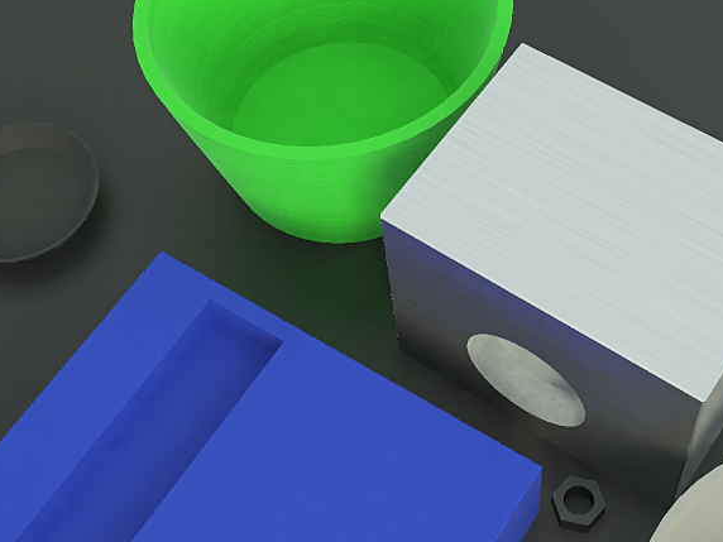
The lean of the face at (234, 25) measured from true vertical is 13 degrees.
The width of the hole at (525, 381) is 1.5 inches.
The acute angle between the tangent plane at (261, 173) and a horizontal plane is 78 degrees.
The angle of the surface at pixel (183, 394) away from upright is 90 degrees.
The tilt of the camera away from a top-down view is 30 degrees.
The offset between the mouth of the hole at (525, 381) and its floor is 0.4 inches.
